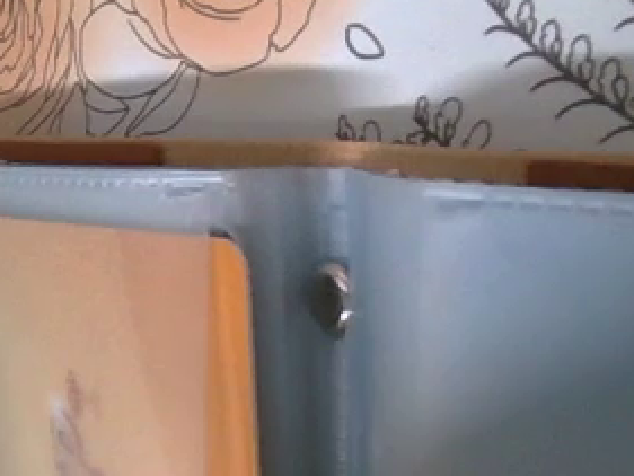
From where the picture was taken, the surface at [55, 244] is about 10 cm away.
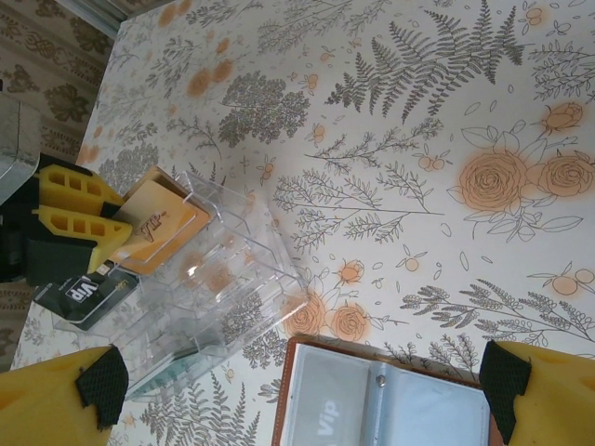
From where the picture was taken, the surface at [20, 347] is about 55 cm away.
